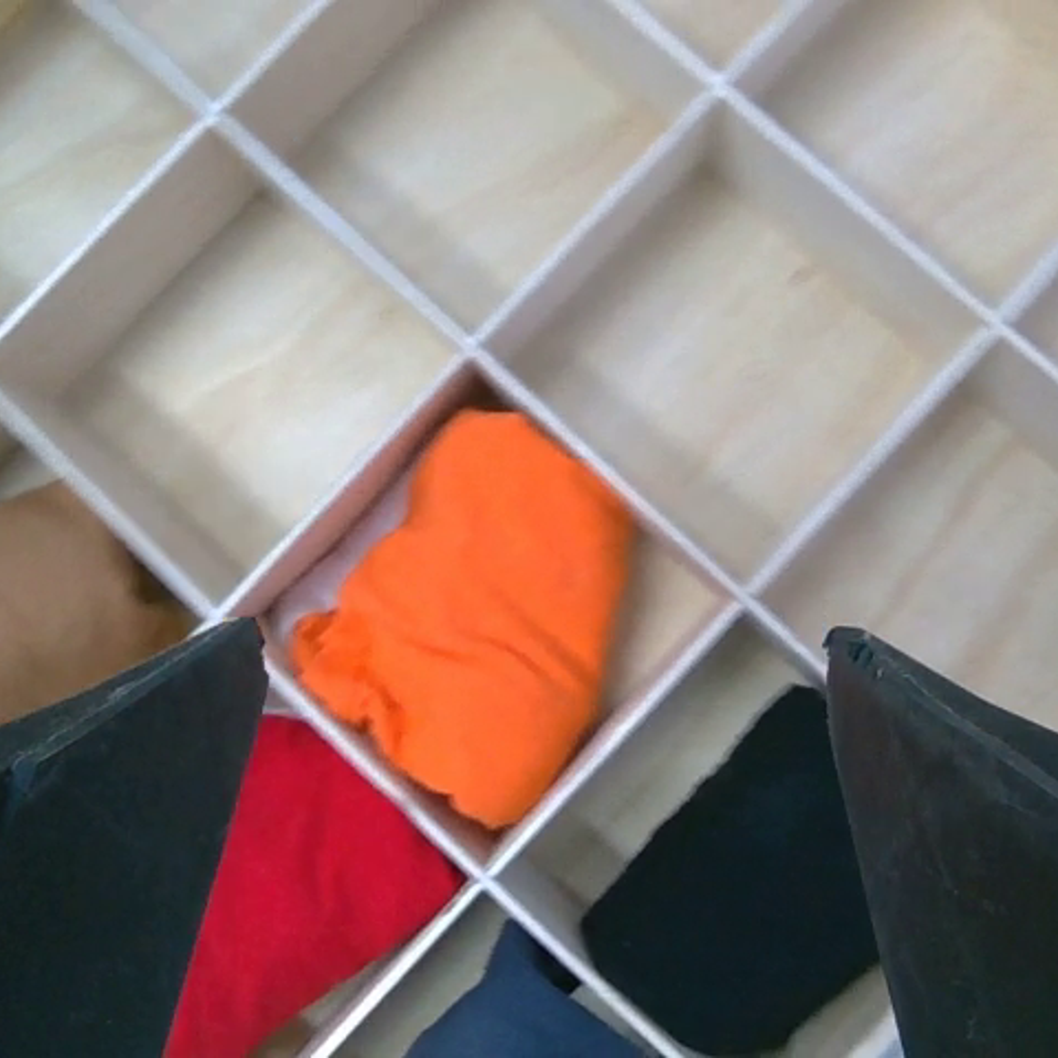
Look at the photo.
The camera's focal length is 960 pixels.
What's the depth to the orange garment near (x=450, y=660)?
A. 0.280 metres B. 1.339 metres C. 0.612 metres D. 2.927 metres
A.
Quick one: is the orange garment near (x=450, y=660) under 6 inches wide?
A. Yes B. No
A.
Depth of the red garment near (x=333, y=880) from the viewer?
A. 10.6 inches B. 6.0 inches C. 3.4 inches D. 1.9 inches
A.
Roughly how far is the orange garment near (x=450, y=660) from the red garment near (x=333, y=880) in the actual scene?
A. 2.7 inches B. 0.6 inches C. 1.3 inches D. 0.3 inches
A.
